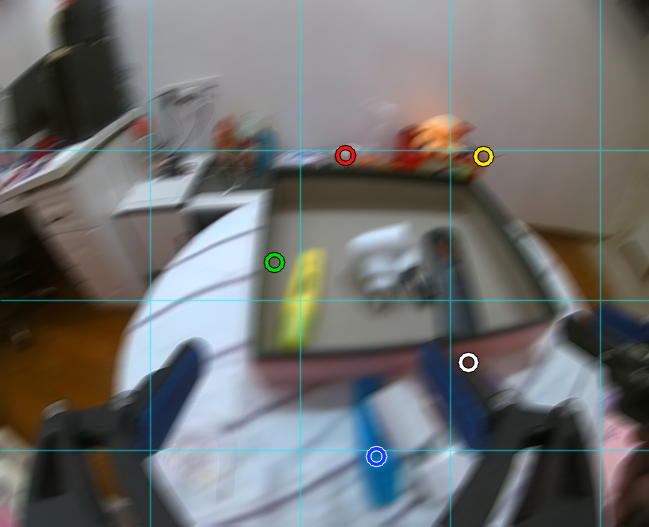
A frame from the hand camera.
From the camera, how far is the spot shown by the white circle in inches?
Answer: Looking through the camera, the spot shown by the white circle is about 8.1 inches away.
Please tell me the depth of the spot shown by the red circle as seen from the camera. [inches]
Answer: Relative to the camera, the spot shown by the red circle sits at a depth of 40.4 inches.
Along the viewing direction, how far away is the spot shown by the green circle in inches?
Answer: From the lens, the spot shown by the green circle is about 10.9 inches away.
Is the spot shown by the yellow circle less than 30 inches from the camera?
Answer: No
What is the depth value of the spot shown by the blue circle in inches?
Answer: In camera coordinates, the spot shown by the blue circle has a depth of 5.9 inches.
